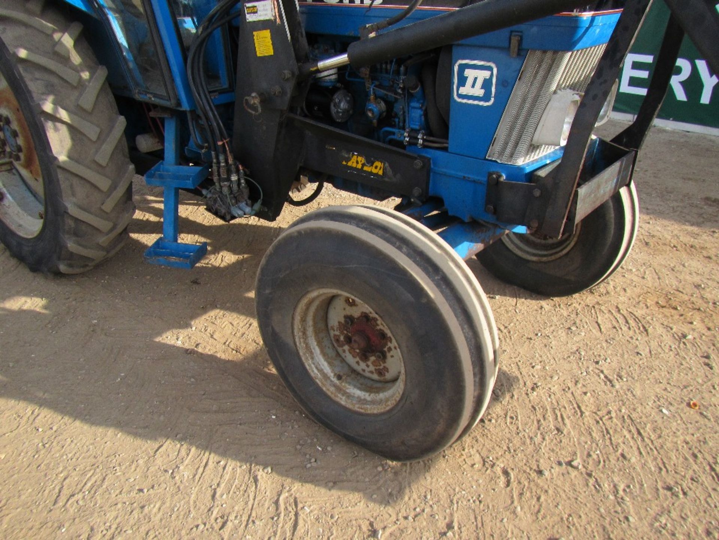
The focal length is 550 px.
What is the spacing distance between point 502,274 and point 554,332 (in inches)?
23.3

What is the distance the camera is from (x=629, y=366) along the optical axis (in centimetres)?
299

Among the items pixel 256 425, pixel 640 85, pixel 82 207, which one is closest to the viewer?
pixel 256 425

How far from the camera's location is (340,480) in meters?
2.34

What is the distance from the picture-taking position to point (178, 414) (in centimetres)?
264

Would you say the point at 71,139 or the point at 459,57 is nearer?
the point at 459,57

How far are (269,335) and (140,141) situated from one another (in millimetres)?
1833

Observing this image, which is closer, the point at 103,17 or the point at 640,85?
the point at 103,17

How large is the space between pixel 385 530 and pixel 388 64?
82.1 inches

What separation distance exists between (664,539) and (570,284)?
5.42ft

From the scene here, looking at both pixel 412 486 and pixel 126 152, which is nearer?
pixel 412 486

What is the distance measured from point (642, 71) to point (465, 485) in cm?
688

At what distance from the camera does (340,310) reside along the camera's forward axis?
97.1 inches

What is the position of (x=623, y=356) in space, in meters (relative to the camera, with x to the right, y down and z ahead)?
(1.47, 0.48, 3.06)

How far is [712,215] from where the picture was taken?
15.7 feet

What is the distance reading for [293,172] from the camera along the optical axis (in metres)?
3.06

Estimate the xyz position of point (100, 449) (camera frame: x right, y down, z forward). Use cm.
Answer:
(-115, 80, 245)

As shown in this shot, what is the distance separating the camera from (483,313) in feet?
6.68

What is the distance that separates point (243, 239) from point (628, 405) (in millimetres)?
2838

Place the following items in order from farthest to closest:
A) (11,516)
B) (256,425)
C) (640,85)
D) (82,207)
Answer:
(640,85) → (82,207) → (256,425) → (11,516)

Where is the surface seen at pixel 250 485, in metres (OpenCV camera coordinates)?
(-0.46, 0.90, 2.30)

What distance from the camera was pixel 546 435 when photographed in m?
2.56

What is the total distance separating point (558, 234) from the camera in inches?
90.9
